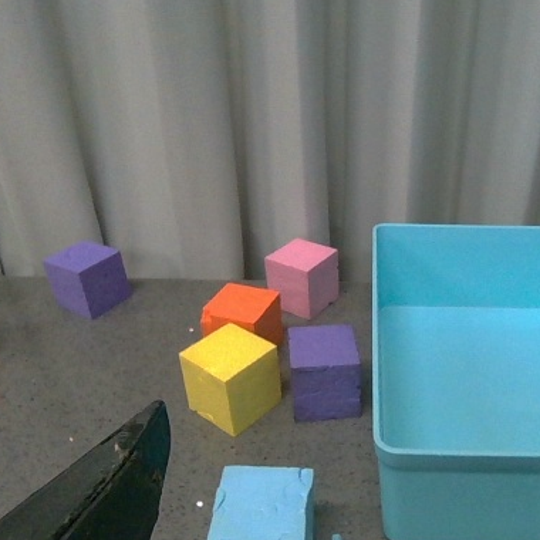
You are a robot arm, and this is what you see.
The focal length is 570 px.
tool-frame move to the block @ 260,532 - 2.3 inches to the left, 8.9 inches down, 5.7 inches forward
